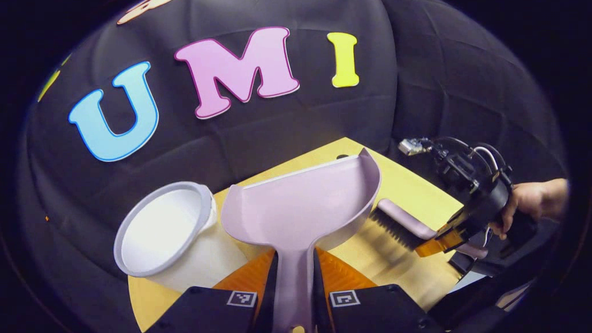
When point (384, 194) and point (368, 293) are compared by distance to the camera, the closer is point (368, 293).
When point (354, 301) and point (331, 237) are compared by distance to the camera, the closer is point (354, 301).
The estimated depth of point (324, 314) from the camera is 55 mm.
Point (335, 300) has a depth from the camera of 61 mm.
